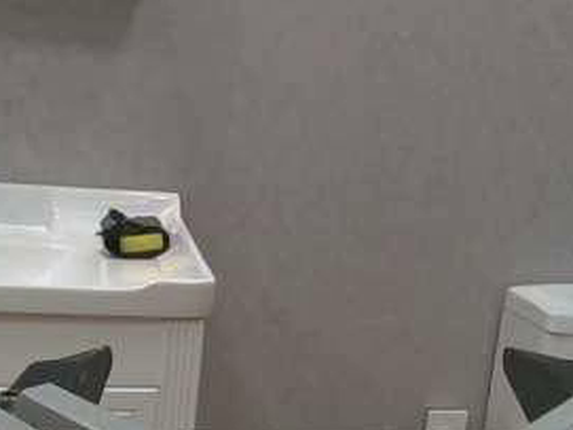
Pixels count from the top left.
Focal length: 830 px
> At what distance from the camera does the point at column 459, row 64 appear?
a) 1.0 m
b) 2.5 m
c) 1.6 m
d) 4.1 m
c)
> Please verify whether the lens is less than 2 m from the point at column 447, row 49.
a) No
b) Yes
b)
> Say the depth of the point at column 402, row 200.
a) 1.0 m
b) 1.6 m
b)
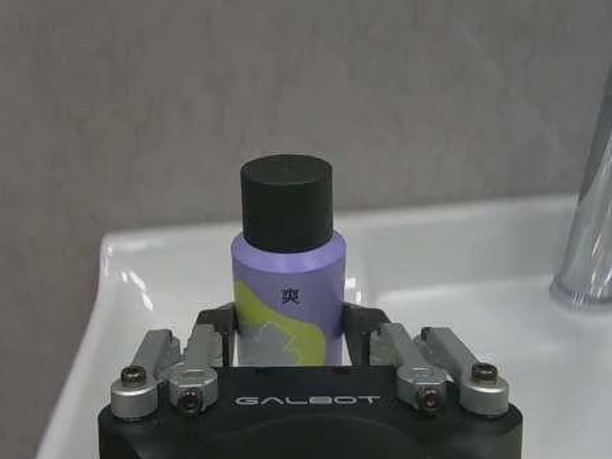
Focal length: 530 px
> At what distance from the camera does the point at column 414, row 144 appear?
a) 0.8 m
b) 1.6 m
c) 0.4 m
c)
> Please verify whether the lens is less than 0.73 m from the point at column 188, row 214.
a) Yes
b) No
a)
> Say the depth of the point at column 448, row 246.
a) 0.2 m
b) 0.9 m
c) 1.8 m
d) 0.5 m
d)
